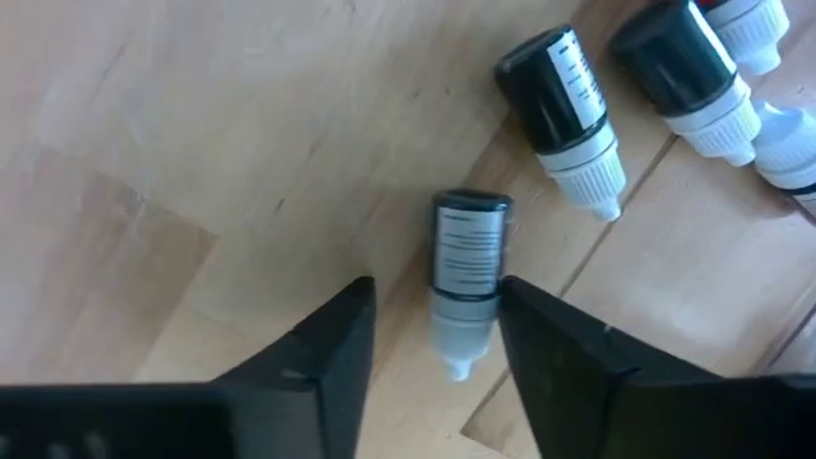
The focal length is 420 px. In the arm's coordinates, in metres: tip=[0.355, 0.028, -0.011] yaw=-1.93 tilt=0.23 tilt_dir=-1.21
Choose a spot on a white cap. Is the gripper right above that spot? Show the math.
White cap: pixel (786, 139)
Spot straight below the gripper: (446, 300)
Offset right in the image: about 0.082 m
Offset up in the image: about 0.041 m
Image right, in the arm's axes = (cos(yaw), sin(yaw)) = (cos(-1.93), sin(-1.93)) = (-0.352, -0.936)
Image up, in the arm's axes = (-sin(yaw), cos(yaw)) = (0.936, -0.352)
Move = offset right * image right + offset up * image up = 0.082 * (-0.352, -0.936) + 0.041 * (0.936, -0.352) = (0.010, -0.091) m
New position = tip + move = (0.355, 0.028) + (0.010, -0.091) = (0.365, -0.063) m
Distance to move = sqrt(0.010^2 + (-0.091)^2) = 0.092 m
Lined up (within 0.02 m)? 0.092 >= 0.02, so no
